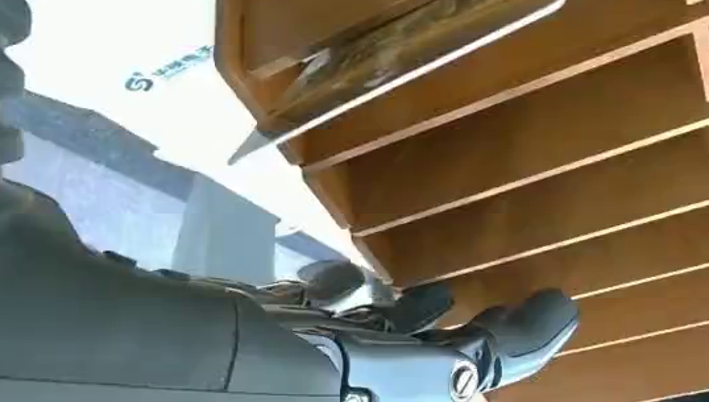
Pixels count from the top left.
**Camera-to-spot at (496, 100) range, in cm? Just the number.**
13.0

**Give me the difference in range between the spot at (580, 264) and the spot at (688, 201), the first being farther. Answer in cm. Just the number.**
3.3

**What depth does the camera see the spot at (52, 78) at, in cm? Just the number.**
19.6

